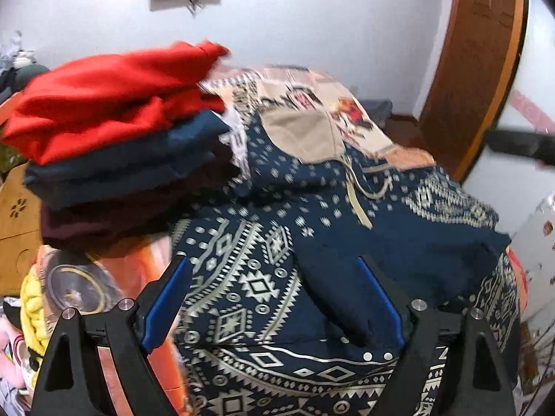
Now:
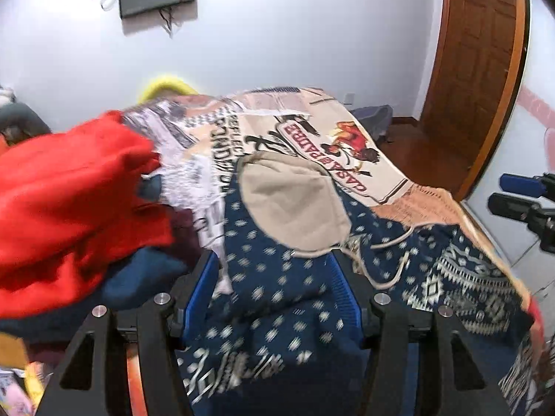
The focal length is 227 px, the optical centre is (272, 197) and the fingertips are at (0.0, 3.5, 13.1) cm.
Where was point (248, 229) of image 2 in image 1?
[266, 145]
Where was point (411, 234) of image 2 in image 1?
[394, 167]
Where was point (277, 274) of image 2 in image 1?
[289, 167]
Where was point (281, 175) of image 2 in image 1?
[293, 112]
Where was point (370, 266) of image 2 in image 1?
[360, 179]
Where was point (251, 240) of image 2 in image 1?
[268, 151]
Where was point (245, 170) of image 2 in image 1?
[263, 114]
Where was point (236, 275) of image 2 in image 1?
[259, 161]
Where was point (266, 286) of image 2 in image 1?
[281, 171]
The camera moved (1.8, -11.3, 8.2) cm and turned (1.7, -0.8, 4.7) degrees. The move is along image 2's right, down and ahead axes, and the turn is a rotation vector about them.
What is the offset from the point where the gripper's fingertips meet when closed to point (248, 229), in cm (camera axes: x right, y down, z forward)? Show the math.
In image 1: (266, 145)
Lens distortion: small
Without the rotation = (266, 145) rotated by (-1.7, 0.8, -4.7) degrees = (265, 153)
Parallax in y = 153 − 229 = -76 px
Pixels from centre = 153 − 197 = -44 px
Depth = (focal length × move down − pixels from centre × move ahead) ÷ parallax = (227 × (-11.3) − (-44) × 8.2) ÷ (-76) = (-2565.1 − (-360.8)) ÷ (-76) = -2204.3 ÷ (-76) = 29.0 cm
Right of the camera = (x − centre x) × depth ÷ focal length = (248 − 272) × 29.0 ÷ 227 = -3.1 cm
Down from the camera = (y − centre y) × depth ÷ focal length = (229 − 197) × 29.0 ÷ 227 = 4.1 cm
From the fingertips = (right, down, depth) − fingertips = (-3.1, 4.1, 29.0) − (0.0, 3.5, 13.1) = (-3.1, 0.6, 15.9) cm
Would closing now pinch that exact spot? no
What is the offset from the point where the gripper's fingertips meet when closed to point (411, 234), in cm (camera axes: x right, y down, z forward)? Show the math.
In image 1: (394, 167)
Lens distortion: too large to triangulate
Depth ≈ 28.2 cm
Right of the camera ≈ 20.2 cm
Down from the camera ≈ 5.3 cm
From the fingertips = (right, down, depth) − fingertips = (20.2, 5.3, 28.2) − (0.0, 3.5, 13.1) = (20.2, 1.8, 15.1) cm
Would closing now pinch that exact spot? no
